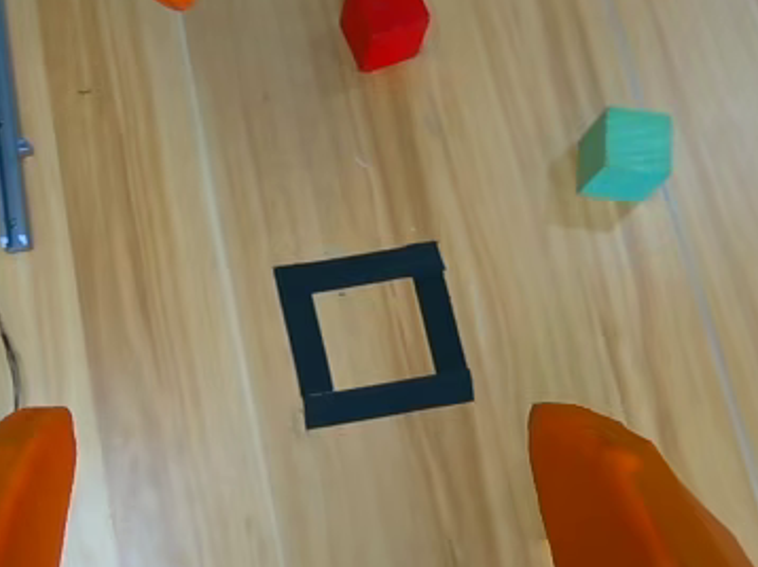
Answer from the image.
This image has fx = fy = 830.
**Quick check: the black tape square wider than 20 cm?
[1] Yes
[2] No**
2

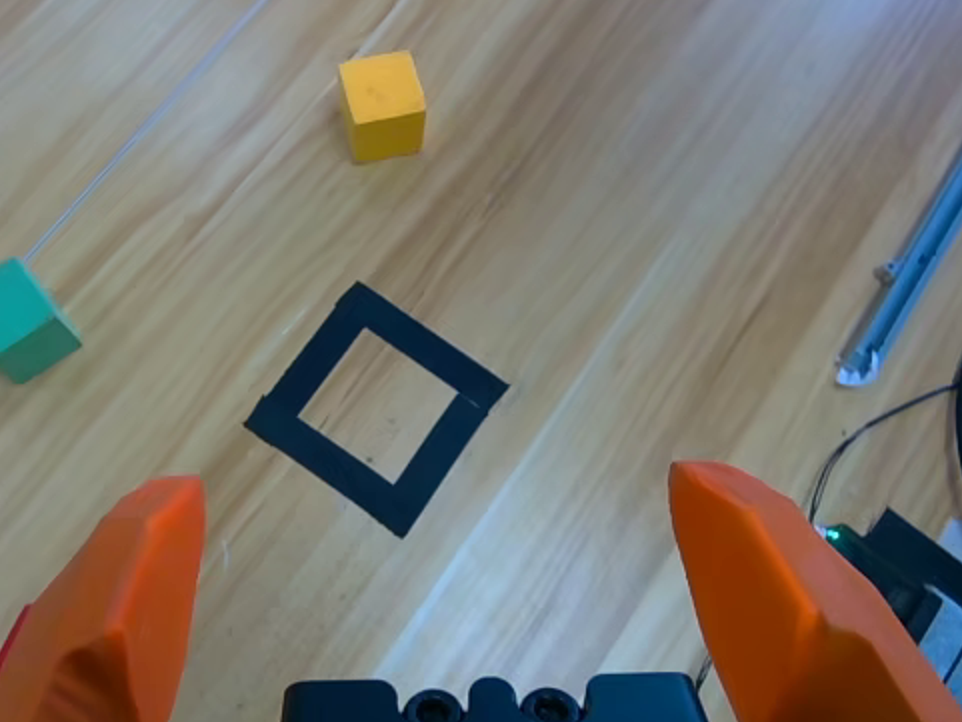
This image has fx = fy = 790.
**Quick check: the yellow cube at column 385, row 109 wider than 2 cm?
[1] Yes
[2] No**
1

